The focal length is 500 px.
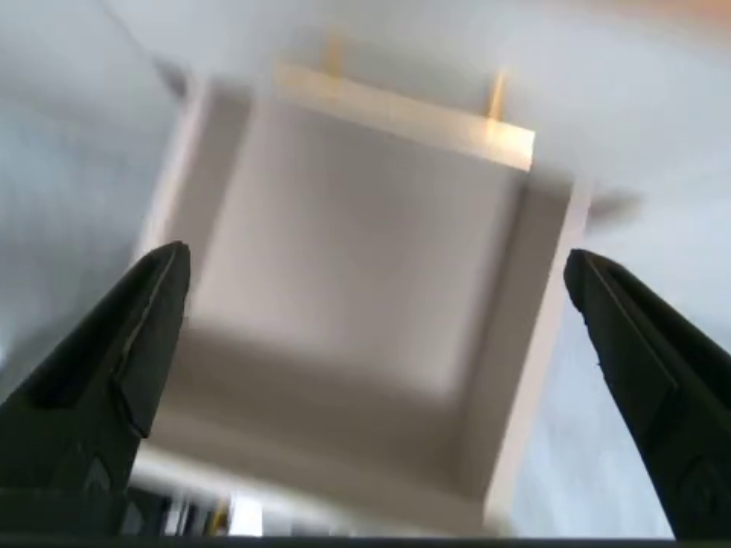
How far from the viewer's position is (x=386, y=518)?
1.305 feet

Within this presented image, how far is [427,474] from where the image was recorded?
0.543 metres

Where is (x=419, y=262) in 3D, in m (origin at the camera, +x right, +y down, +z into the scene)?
(0.063, -0.014, 0.586)

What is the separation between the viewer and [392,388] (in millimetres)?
573

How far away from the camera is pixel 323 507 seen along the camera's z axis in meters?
0.389

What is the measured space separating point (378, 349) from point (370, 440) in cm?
10.2

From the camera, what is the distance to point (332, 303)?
1.895 ft

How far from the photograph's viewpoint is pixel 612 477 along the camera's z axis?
94.7cm

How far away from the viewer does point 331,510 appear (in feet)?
1.274

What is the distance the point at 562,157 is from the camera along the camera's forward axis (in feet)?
1.011

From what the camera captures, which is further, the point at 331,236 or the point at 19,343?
the point at 19,343

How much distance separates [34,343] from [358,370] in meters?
0.711

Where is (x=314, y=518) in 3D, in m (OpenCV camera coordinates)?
(-0.039, 0.188, 0.383)

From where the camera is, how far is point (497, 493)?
433 millimetres

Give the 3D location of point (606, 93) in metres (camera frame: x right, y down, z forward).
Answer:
(0.105, -0.079, 0.221)

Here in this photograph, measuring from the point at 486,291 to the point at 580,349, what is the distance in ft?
1.506

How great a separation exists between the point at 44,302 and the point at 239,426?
633mm

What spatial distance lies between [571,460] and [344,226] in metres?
0.679

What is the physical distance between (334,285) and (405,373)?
131 millimetres

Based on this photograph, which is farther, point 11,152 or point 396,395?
point 11,152

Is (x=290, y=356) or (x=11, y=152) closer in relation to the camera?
(x=290, y=356)
